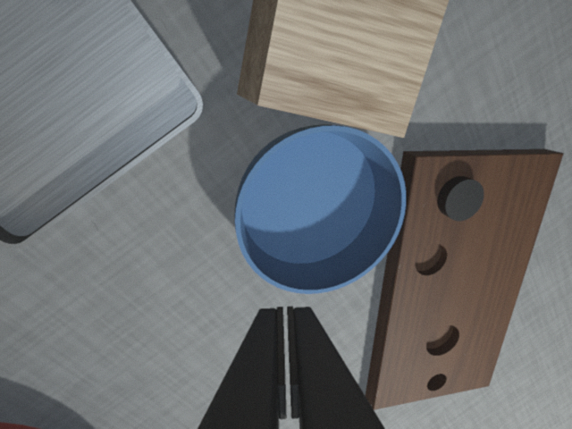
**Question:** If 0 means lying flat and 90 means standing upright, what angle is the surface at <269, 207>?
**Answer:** 0°.

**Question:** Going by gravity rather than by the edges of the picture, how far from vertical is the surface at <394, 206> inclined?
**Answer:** 6°.

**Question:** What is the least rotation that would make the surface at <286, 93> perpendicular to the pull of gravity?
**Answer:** 0°.

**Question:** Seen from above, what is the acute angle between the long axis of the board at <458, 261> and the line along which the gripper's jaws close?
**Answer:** 86°.

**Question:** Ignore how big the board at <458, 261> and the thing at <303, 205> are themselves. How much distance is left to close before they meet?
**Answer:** 1 cm.

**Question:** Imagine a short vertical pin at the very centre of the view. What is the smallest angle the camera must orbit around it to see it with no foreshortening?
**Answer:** 64°.

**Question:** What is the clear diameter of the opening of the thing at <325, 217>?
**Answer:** 8 cm.

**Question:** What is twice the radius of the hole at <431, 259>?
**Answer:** 2 cm.

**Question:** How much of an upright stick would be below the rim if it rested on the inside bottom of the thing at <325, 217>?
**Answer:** 2 cm.

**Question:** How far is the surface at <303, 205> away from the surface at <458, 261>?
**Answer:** 10 cm.

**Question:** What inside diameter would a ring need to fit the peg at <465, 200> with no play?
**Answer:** 2 cm.

